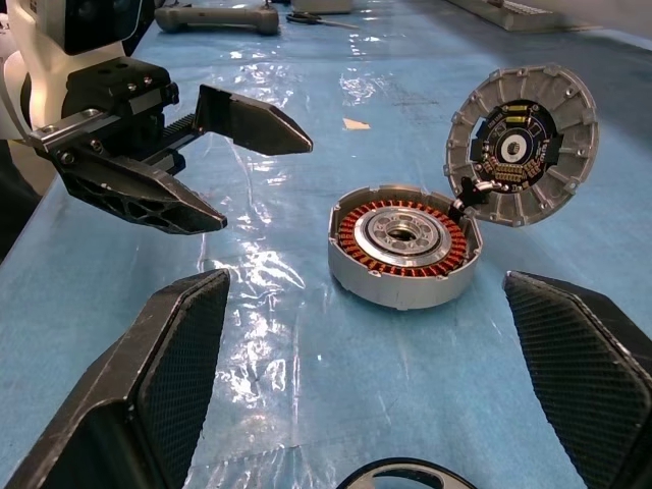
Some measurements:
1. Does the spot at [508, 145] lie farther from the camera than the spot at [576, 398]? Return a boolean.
True
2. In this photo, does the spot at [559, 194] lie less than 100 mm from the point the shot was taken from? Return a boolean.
False
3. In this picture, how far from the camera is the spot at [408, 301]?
217 mm.
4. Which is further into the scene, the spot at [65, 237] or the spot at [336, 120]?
The spot at [336, 120].
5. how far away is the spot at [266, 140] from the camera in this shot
218 mm.
